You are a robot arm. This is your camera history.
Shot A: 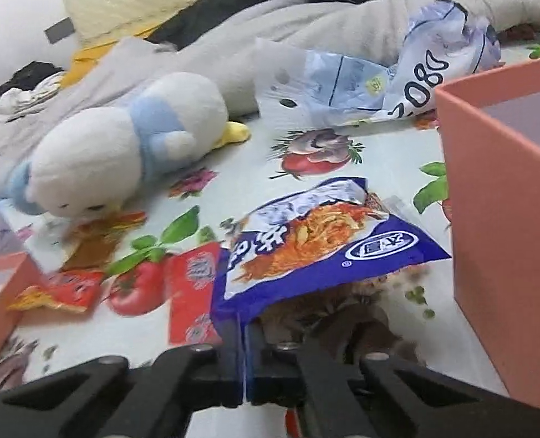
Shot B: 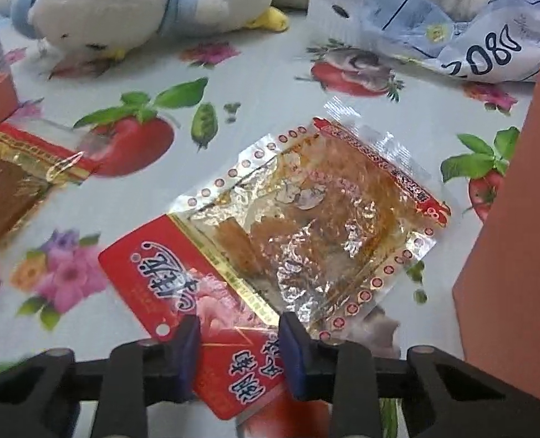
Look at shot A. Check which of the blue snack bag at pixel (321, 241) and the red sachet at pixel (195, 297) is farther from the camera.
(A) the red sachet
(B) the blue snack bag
A
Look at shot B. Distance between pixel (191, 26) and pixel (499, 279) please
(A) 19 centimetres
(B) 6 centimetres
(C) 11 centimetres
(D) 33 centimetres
D
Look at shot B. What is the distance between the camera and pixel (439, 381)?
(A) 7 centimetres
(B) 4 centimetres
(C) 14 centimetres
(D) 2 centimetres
A
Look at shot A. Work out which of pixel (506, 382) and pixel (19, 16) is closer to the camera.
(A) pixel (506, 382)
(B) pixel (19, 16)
A
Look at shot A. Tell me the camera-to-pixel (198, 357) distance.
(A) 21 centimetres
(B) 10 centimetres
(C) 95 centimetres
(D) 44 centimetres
B
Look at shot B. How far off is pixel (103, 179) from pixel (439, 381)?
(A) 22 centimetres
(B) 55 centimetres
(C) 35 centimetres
A
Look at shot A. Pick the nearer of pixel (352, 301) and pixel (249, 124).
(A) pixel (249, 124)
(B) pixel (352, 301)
B
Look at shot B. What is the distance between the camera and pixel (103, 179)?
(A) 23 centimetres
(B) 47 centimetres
A
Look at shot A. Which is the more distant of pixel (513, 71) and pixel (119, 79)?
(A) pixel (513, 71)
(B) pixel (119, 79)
B
